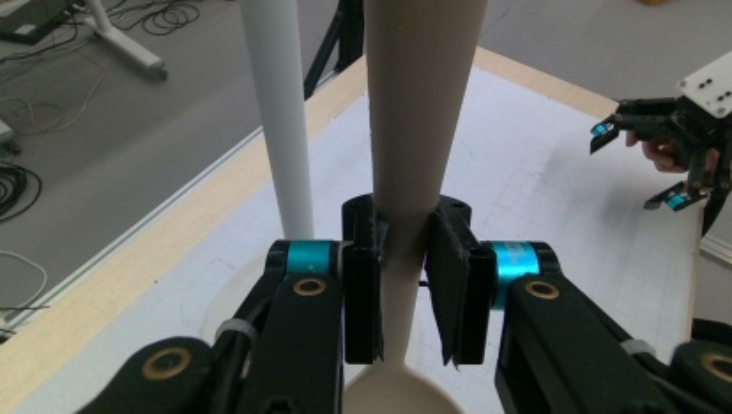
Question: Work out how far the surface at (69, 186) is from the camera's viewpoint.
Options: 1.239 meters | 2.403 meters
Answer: 1.239 meters

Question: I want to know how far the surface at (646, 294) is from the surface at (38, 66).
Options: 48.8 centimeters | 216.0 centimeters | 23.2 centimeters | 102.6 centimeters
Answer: 216.0 centimeters

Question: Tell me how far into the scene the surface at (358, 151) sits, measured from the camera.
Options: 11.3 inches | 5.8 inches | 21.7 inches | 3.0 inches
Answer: 21.7 inches

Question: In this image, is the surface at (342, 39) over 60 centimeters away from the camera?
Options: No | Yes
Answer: Yes

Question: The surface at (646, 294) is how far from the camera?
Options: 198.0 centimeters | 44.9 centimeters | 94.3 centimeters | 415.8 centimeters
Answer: 44.9 centimeters

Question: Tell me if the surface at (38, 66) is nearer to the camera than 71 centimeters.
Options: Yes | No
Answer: No

